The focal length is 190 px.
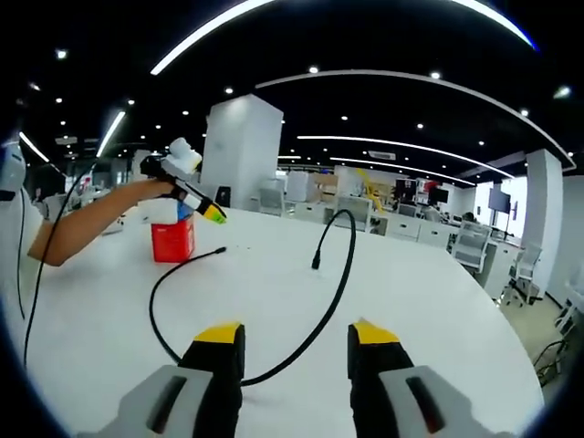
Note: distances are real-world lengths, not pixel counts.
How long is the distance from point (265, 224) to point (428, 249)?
0.737 m

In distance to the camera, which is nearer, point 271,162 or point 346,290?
point 346,290

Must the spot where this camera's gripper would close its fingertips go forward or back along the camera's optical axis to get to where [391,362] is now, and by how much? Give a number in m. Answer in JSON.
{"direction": "back", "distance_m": 0.070}

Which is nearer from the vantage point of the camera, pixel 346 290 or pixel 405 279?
pixel 346 290

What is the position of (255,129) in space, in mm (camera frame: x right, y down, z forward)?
(-608, -1620, 2745)

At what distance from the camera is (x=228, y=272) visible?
0.362 metres

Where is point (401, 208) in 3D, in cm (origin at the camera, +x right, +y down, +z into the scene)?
(223.9, -45.9, 359.0)

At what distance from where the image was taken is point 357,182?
18.820 ft

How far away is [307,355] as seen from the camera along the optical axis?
0.600ft

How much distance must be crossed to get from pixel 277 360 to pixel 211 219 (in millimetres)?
283

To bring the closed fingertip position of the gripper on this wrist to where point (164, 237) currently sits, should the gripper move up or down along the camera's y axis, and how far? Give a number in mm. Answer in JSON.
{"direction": "up", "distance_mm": 40}

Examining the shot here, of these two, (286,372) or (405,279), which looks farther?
(405,279)

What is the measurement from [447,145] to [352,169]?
2.994 meters

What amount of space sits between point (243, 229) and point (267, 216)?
1.143ft

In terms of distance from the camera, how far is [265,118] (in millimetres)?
2858

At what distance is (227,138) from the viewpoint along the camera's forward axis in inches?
108.64

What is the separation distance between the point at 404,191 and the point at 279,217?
417.4 centimetres

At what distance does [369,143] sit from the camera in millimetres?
4911

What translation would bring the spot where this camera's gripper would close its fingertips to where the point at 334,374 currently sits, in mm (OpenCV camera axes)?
(30, 93, 28)

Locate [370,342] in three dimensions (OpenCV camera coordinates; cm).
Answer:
(3.7, 5.4, 7.6)

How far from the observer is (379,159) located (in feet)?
17.196

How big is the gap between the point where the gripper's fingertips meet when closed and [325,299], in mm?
191

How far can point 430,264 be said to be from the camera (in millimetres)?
517

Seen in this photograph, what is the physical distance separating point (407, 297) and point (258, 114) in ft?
10.703

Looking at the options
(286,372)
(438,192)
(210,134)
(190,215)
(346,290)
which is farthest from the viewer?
(438,192)

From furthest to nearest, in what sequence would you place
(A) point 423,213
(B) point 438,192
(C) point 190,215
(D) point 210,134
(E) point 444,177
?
(E) point 444,177 > (B) point 438,192 > (A) point 423,213 > (D) point 210,134 > (C) point 190,215

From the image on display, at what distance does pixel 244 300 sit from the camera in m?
0.278
